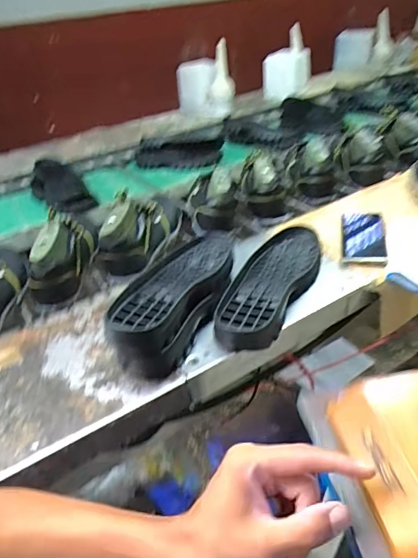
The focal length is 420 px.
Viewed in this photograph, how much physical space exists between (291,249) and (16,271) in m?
0.49

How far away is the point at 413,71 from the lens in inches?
84.13

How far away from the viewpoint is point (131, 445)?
785 mm

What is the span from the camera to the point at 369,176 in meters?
1.03

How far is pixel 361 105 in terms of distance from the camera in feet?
5.35

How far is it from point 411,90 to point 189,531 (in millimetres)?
1889

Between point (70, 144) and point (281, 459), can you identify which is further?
point (70, 144)

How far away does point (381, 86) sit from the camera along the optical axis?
1.95 metres

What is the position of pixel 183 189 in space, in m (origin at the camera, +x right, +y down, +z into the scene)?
(-0.068, -0.237, 1.111)

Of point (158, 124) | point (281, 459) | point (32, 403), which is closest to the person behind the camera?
point (281, 459)

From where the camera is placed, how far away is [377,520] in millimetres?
288

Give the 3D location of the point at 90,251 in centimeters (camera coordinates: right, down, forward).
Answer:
(-23.6, -5.5, 83.5)

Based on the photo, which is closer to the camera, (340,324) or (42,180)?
(340,324)

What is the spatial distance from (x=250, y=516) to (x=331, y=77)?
203.2 centimetres

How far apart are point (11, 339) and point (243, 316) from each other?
347 millimetres

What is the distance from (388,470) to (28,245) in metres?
0.95

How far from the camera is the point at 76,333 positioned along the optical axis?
2.042 feet

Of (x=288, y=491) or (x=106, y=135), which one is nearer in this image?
(x=288, y=491)

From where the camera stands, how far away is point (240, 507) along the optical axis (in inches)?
11.42

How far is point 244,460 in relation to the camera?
30.4 centimetres

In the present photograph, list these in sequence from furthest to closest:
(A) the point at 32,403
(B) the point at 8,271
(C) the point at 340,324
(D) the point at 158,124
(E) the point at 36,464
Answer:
1. (D) the point at 158,124
2. (C) the point at 340,324
3. (B) the point at 8,271
4. (A) the point at 32,403
5. (E) the point at 36,464

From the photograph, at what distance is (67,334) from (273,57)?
1646 millimetres

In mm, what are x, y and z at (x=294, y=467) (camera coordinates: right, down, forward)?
(60, 133, 298)
